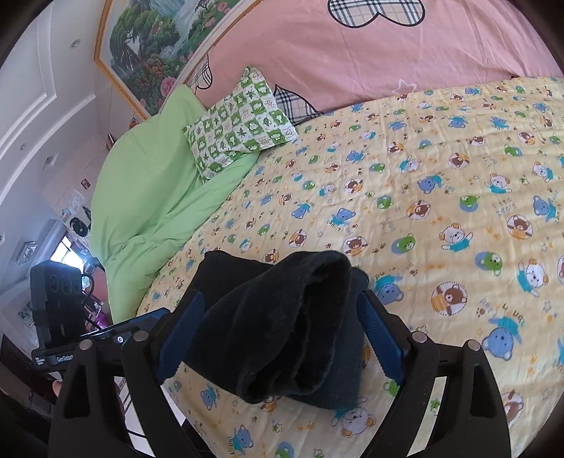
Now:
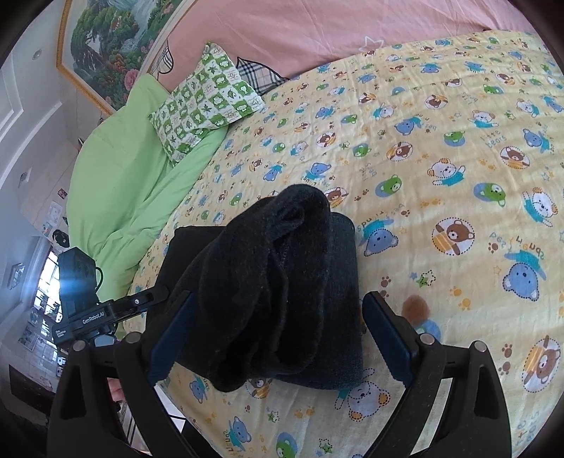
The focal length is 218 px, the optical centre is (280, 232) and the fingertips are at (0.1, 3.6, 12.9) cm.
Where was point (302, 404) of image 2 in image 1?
[304, 419]
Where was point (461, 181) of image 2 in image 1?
[466, 248]
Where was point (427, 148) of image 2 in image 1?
[443, 210]
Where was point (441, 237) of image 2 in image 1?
[439, 298]
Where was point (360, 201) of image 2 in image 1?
[377, 254]
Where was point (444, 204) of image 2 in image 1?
[447, 269]
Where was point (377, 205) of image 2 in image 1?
[391, 261]
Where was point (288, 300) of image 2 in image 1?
[309, 339]
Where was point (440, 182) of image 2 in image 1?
[448, 247]
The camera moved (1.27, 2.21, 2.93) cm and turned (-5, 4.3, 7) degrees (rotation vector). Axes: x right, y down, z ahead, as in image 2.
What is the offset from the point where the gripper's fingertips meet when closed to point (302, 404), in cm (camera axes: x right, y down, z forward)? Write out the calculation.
Same point in image 1: (304, 419)
Lens distortion: too large to triangulate
Depth: about 11.6 cm
Right of the camera: about 1.5 cm
Down from the camera: about 11.9 cm
Offset = (right, down, depth) - fingertips = (1.5, 11.9, 11.6) - (0.1, 3.6, 12.9) = (1.4, 8.3, -1.3) cm
Between the fingers? no
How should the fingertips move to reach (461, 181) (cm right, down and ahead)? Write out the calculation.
Same point in image 1: (466, 248)
Lens distortion: too large to triangulate
Depth: about 12.5 cm
Right of the camera: about 14.5 cm
Down from the camera: about -4.1 cm
Offset = (right, down, depth) - fingertips = (14.5, -4.1, 12.5) - (0.1, 3.6, 12.9) = (14.4, -7.7, -0.4) cm
Between the fingers? no
